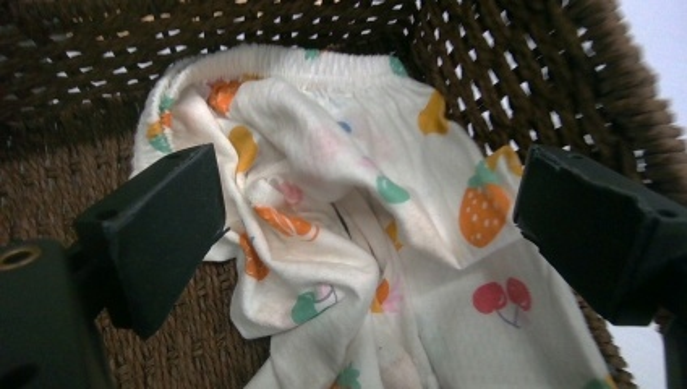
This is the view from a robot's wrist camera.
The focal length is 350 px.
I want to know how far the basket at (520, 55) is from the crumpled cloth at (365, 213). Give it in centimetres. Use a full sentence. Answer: Going straight from the basket at (520, 55) to the crumpled cloth at (365, 213) covers 9.3 cm.
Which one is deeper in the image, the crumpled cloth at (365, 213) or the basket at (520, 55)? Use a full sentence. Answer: Given the basket at (520, 55) and the crumpled cloth at (365, 213), the farther one from the lens is the crumpled cloth.
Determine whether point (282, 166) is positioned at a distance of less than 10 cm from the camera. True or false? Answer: False
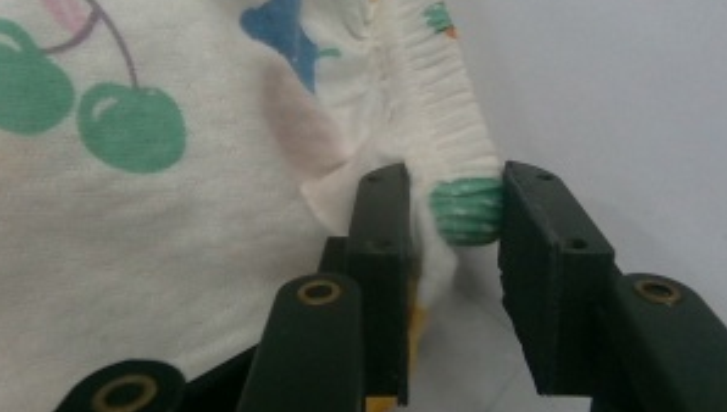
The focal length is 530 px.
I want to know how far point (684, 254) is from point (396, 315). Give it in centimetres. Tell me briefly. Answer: Going straight from point (684, 254) to point (396, 315) covers 8.6 cm.
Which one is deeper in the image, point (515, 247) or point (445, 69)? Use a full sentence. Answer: Given point (445, 69) and point (515, 247), the farther one from the lens is point (445, 69).
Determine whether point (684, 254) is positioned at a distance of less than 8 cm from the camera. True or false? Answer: False
